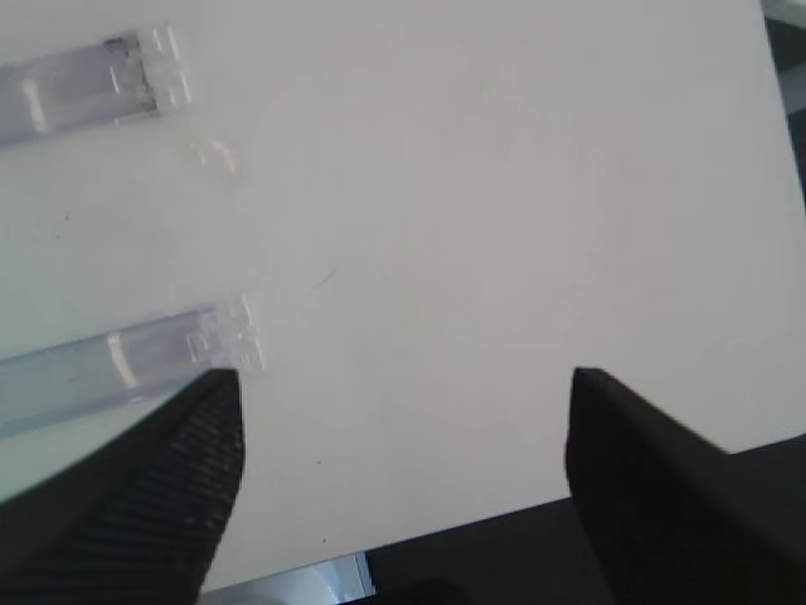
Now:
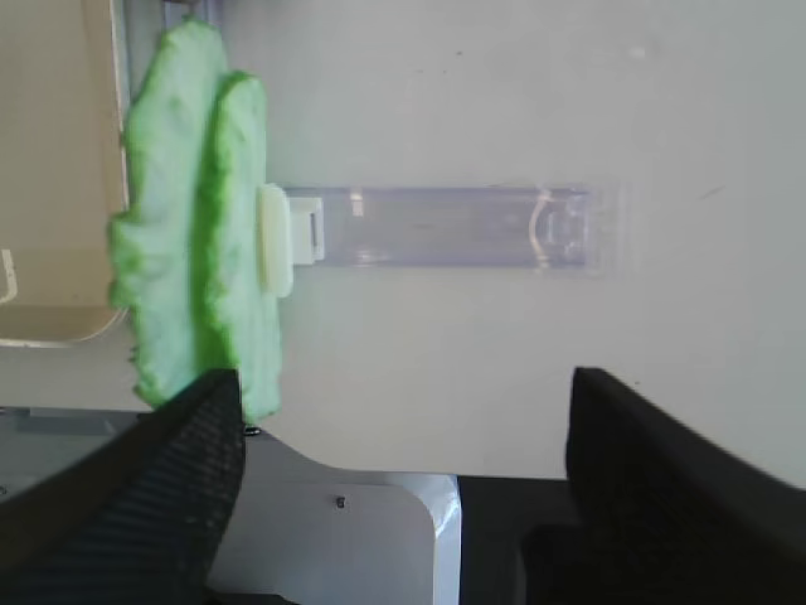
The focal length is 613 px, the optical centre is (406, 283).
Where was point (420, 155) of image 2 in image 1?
[52, 315]
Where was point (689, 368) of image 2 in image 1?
[355, 436]
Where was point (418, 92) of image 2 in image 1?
[35, 262]
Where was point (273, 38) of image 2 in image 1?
out of view
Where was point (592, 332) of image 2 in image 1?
[259, 428]
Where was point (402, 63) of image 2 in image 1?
[13, 241]
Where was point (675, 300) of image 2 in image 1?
[323, 380]
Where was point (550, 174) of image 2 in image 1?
[177, 301]
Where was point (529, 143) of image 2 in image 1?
[150, 280]
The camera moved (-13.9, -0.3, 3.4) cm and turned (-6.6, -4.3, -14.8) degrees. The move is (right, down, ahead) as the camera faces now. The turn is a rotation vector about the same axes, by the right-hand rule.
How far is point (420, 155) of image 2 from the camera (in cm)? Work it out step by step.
Same point in image 1: (52, 315)
Lens distortion: small
With the camera's turn undone = (52, 315) rotated by (6.6, 4.3, 14.8) degrees = (120, 162)
Parallax in x = 120 - 420 = -300 px
Pixels from centre = 120 - 406 = -286 px
Depth = (focal length * move right - pixels from centre * move ahead) / parallax = (613 * (-13.9) - (-286) * 3.4) / (-300) = (-8520.7 - (-972.4)) / (-300) = -7548.3 / (-300) = 25.2 cm
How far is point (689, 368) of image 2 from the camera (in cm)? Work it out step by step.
Same point in image 1: (355, 436)
Lens distortion: small
With the camera's turn undone = (355, 436) rotated by (6.6, 4.3, 14.8) degrees = (374, 351)
Parallax in x = 374 - 689 = -315 px
Pixels from centre = 374 - 406 = -32 px
Depth = (focal length * move right - pixels from centre * move ahead) / parallax = (613 * (-13.9) - (-32) * 3.4) / (-315) = (-8520.7 - (-108.8)) / (-315) = -8411.9 / (-315) = 26.7 cm
